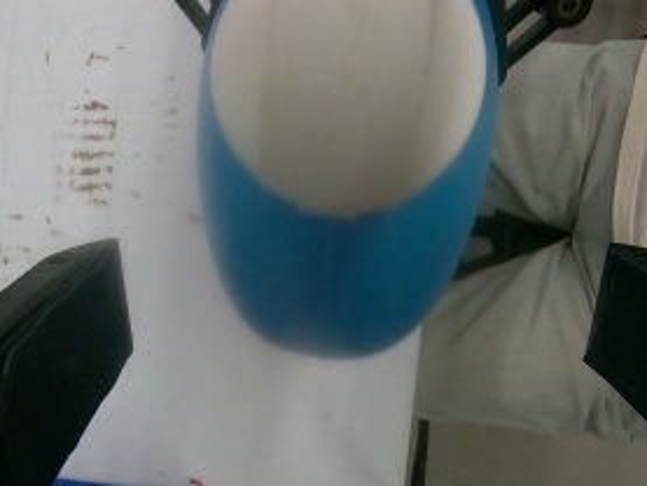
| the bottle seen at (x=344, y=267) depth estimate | 82 mm |
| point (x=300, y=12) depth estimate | 66 mm |
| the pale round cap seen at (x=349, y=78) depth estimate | 68 mm |
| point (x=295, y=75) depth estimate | 68 mm |
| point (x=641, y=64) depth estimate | 447 mm |
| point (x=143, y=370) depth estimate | 350 mm |
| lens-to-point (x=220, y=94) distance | 71 mm |
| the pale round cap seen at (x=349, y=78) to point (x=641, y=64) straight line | 486 mm |
